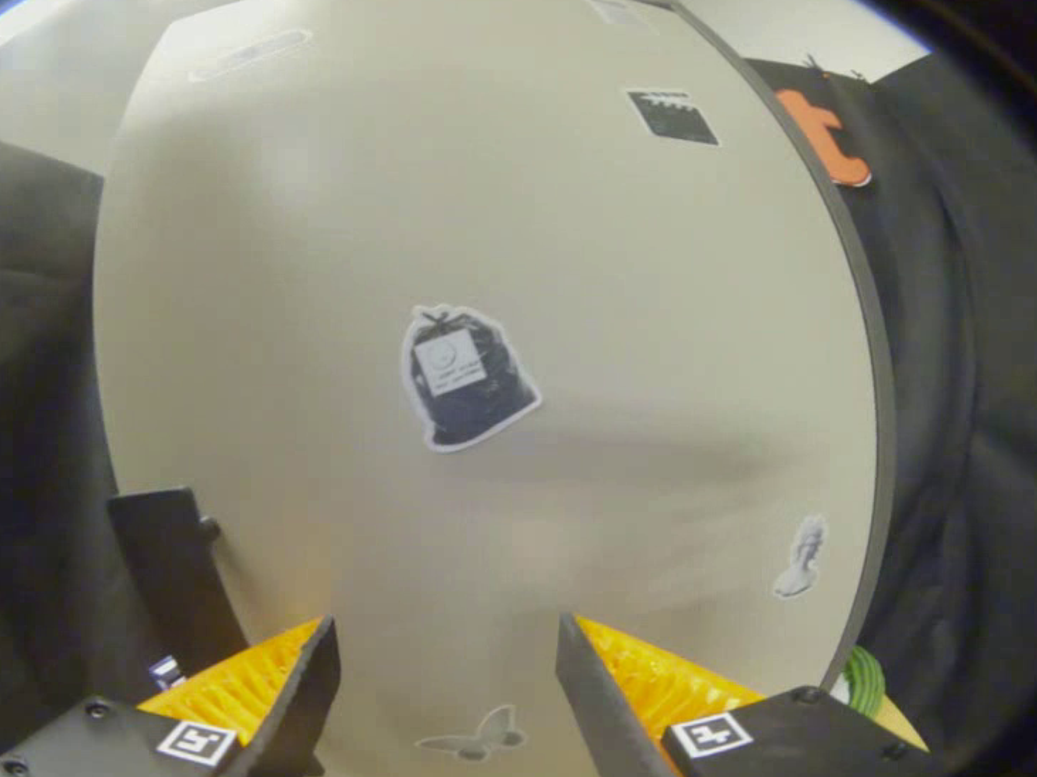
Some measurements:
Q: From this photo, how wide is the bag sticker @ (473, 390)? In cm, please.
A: 3.7 centimetres
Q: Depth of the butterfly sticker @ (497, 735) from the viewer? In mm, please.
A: 151 millimetres
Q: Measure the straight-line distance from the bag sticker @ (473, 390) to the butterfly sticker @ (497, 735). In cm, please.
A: 15.5 centimetres
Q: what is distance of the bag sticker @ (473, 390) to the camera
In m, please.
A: 0.145 metres
